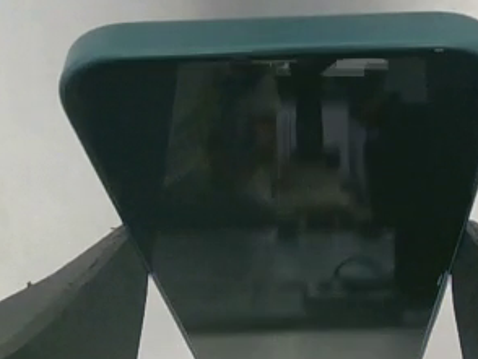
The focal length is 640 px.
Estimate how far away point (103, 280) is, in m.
0.114
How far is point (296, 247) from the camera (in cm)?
12.7
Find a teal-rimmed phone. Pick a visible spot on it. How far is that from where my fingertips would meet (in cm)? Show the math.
Where the fingertips would meet: pixel (299, 236), depth ≈ 14.9 cm
Teal-rimmed phone: pixel (288, 161), depth ≈ 10.5 cm
Forward = object depth − fingertip depth = 10.5 − 14.9 = -4.4 cm
Right of the fingertips ≈ -0.1 cm
Down from the fingertips ≈ -1.8 cm
Distance = √(forward² + right² + down²) = √((-4.4)² + (-0.1)² + (-1.8)²) = 4.8 cm
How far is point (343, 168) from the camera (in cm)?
10.7
